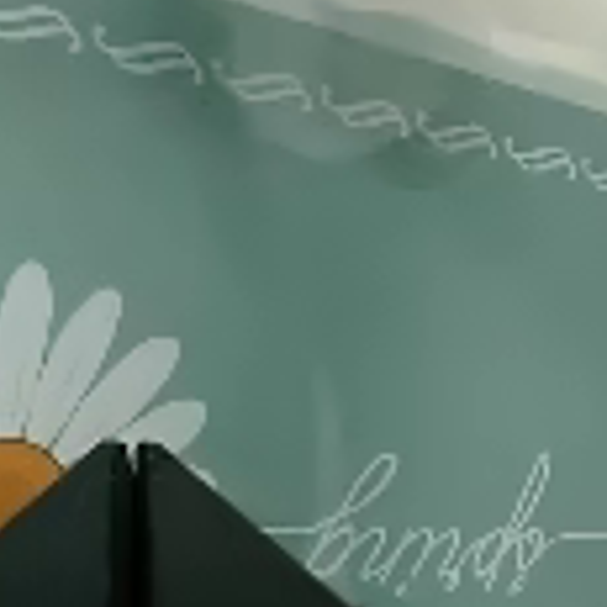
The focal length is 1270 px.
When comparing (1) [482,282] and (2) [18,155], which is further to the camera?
(1) [482,282]

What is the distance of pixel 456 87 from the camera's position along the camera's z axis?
36.3cm

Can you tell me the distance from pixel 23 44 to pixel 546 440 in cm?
20.9

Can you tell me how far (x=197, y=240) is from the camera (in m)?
0.314

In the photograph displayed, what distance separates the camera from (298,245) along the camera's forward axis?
334 mm

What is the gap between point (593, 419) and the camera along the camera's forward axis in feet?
1.361

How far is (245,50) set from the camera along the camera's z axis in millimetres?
317

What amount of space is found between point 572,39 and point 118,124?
6.22 inches

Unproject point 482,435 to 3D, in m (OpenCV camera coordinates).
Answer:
(0.053, 0.039, 0.384)

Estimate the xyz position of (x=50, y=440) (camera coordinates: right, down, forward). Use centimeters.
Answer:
(-5.9, 3.2, 29.4)

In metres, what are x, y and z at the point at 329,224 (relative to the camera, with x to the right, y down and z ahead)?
(0.007, -0.021, 0.340)

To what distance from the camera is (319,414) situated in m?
0.344

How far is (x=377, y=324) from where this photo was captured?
0.354 meters

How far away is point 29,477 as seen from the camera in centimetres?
29.1

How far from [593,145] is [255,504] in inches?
6.19

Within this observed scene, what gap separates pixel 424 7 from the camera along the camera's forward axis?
353 millimetres

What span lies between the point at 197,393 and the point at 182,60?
0.083 m

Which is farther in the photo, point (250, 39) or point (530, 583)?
point (530, 583)

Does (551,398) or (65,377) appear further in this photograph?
(551,398)

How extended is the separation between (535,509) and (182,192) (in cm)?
16.4

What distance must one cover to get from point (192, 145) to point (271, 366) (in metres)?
0.063
